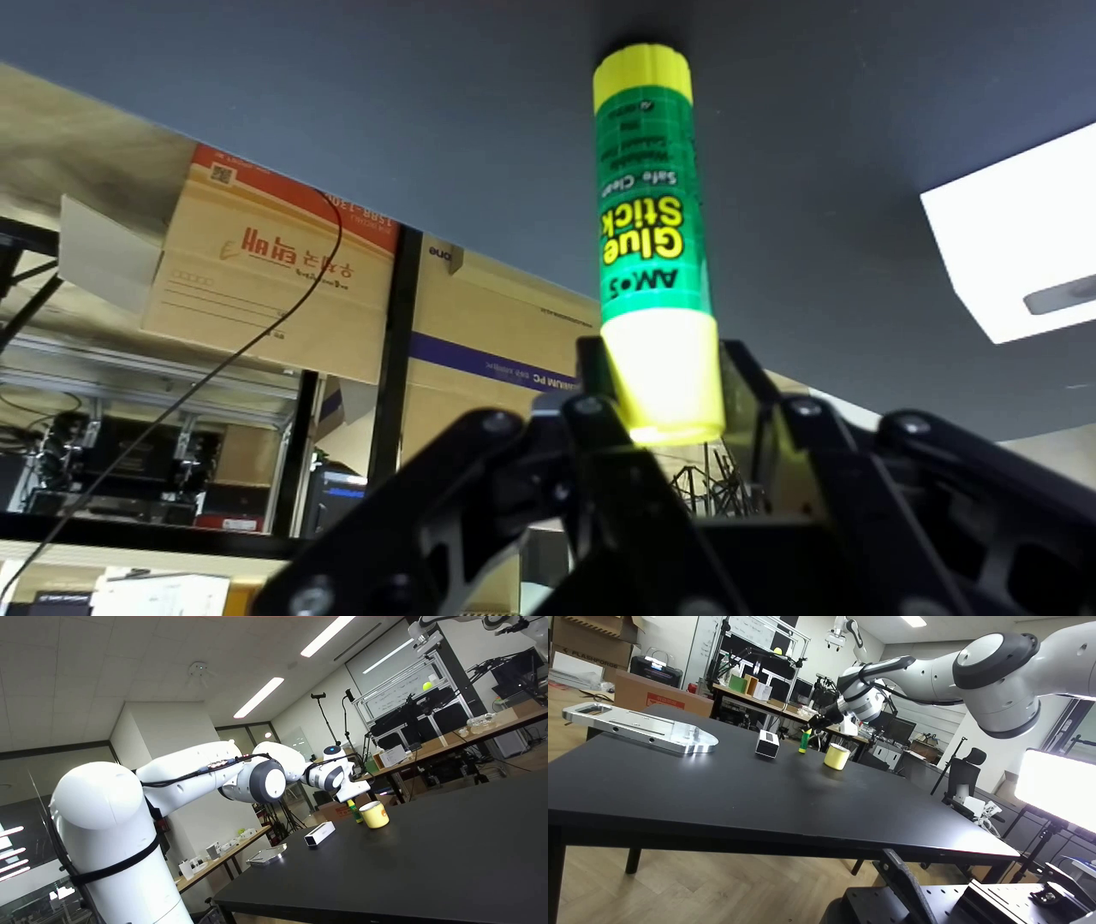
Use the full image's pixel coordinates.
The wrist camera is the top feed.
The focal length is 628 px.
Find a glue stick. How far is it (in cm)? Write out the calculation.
Location: (652, 196)
Edge pixels: (600, 250), (704, 239)
Size in pixels = √((704 - 600)² + (250 - 239)²) = 105 px
Physical size ≈ 2.8 cm
Depth = focal length × physical size / size in pixels = 628 × 2.8 / 105 = 16.7 cm
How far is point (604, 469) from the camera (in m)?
0.099
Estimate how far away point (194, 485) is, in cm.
276.6
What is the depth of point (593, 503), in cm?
9.4
